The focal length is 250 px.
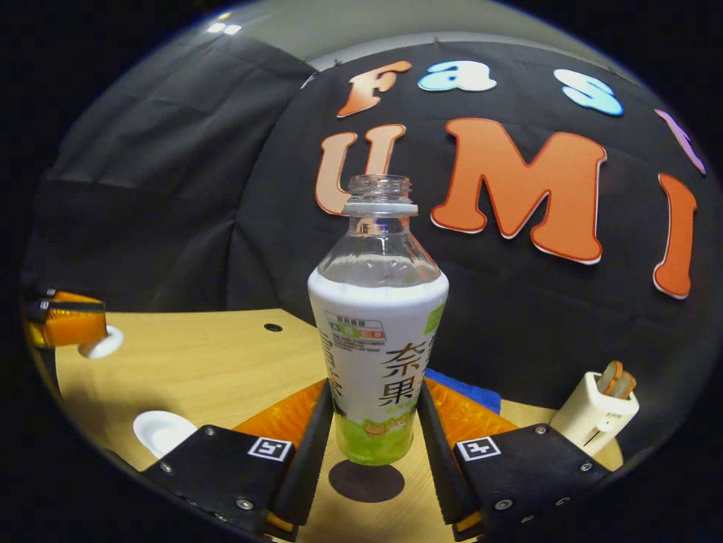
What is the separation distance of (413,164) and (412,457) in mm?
670

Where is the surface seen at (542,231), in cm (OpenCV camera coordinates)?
(33.7, -8.7, 35.7)

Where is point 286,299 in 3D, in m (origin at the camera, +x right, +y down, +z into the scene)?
(-0.257, 0.105, 0.798)

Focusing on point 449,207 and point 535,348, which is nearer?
point 535,348

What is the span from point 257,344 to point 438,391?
0.533 meters

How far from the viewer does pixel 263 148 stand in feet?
3.122

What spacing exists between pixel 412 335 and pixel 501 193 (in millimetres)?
459

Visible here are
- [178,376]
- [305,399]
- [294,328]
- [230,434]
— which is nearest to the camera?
[230,434]

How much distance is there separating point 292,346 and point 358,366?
0.540m

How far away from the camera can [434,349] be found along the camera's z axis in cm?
49.0

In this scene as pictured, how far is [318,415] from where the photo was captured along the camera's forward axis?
0.100 metres

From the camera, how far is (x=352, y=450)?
0.125 meters

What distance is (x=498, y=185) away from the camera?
1.340 ft

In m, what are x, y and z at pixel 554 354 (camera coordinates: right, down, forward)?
(0.381, 0.183, 0.341)

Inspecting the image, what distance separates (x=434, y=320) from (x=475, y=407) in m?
0.065

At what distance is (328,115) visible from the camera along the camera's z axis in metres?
0.739

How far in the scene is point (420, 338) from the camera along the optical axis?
3.57 inches

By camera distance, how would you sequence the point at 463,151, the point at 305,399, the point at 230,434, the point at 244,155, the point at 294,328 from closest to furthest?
the point at 230,434 < the point at 305,399 < the point at 463,151 < the point at 294,328 < the point at 244,155

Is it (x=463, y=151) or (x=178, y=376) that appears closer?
(x=178, y=376)

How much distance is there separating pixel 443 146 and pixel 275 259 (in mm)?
672

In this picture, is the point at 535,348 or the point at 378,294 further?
the point at 535,348

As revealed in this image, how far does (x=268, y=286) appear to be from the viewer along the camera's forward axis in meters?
0.842

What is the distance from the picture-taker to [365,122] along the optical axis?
0.631 m
